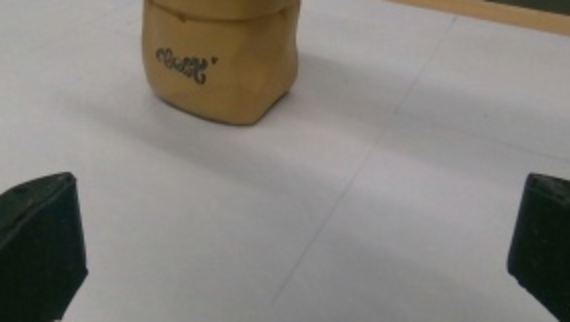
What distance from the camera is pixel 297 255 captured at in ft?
0.544

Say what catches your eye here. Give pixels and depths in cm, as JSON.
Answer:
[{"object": "pouch", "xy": [223, 35], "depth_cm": 19.4}]

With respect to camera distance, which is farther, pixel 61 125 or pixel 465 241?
pixel 61 125

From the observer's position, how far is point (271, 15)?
197 millimetres

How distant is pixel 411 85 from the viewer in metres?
0.262

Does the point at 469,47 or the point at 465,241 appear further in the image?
the point at 469,47

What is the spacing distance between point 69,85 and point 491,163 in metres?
0.237

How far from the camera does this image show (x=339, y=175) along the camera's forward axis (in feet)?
0.660

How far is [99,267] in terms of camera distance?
159mm

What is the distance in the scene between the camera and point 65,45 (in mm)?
297

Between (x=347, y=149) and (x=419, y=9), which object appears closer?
(x=347, y=149)

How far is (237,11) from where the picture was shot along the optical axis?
7.40 inches

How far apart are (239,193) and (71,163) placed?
0.085m

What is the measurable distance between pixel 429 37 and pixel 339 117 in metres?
0.123

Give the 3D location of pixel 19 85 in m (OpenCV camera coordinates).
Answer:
(-0.162, -0.046, 0.255)

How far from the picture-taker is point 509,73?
275mm

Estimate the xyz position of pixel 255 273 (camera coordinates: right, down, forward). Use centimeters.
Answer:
(-1.1, 4.2, 15.9)

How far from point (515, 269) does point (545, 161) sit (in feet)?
0.479
